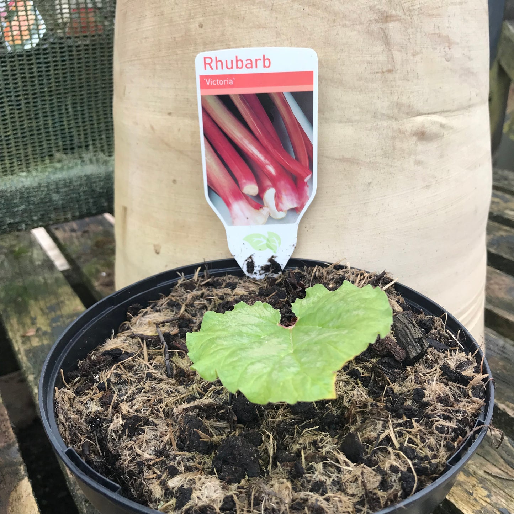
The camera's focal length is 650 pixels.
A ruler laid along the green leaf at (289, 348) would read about 9 cm.
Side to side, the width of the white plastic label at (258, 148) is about 7 cm.
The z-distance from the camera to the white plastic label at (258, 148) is 37 cm.
